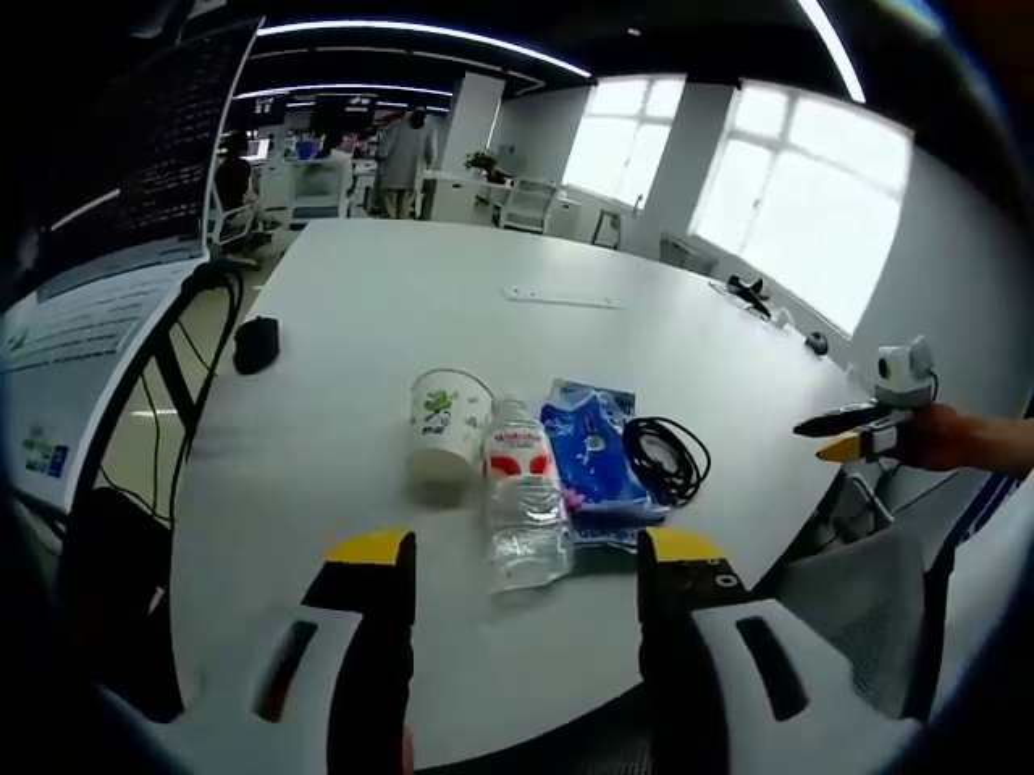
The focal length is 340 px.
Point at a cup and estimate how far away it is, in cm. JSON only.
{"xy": [449, 402], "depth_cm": 25.8}
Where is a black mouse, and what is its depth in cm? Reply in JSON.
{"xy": [256, 339], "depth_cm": 29.5}
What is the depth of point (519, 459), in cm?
23.9
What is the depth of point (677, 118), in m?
2.416
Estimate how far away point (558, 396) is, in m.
0.375
